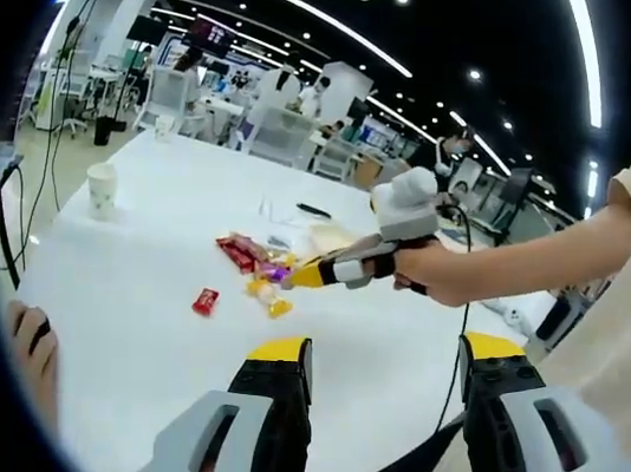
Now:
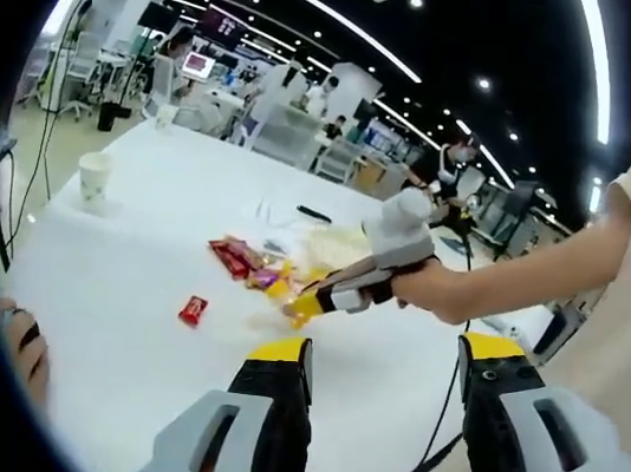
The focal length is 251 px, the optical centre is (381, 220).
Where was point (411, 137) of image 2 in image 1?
[407, 132]
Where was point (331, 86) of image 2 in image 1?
[323, 86]
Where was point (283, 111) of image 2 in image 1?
[278, 114]
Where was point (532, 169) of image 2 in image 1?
[528, 157]
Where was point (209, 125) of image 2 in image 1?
[206, 132]
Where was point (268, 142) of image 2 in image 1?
[265, 145]
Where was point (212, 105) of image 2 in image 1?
[206, 113]
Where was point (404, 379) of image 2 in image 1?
[407, 359]
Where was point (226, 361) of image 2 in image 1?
[237, 346]
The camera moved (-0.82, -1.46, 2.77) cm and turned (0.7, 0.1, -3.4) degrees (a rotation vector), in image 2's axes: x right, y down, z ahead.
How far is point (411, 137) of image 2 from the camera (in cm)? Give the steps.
Same point in image 1: (407, 132)
Lens distortion: small
With the camera's turn undone = (407, 132) rotated by (-0.7, -0.1, 3.4) degrees = (412, 137)
Shift in x = 412 − 411 = 1 px, too small to triangulate
Estimated depth ≈ 523.3 cm
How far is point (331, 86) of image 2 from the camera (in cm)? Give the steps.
Same point in image 1: (323, 86)
Lens distortion: too large to triangulate
Estimated depth ≈ 388.7 cm
